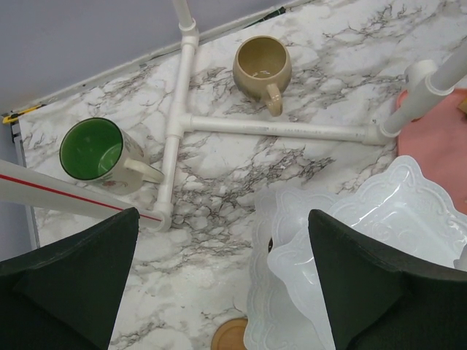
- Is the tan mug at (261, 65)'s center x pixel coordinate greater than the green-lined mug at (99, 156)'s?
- Yes.
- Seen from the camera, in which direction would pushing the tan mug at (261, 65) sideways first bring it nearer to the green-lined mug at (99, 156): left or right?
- Left.
